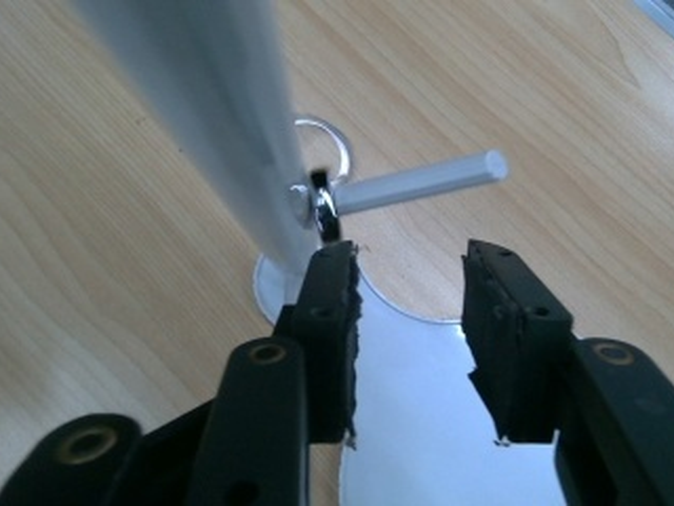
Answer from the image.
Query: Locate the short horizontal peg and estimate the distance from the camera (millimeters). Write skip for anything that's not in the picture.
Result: (x=422, y=180), 108mm
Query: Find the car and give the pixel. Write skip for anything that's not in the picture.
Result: skip
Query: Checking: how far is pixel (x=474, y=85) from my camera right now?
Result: approx. 283mm
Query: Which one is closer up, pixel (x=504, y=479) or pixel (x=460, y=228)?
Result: pixel (x=504, y=479)
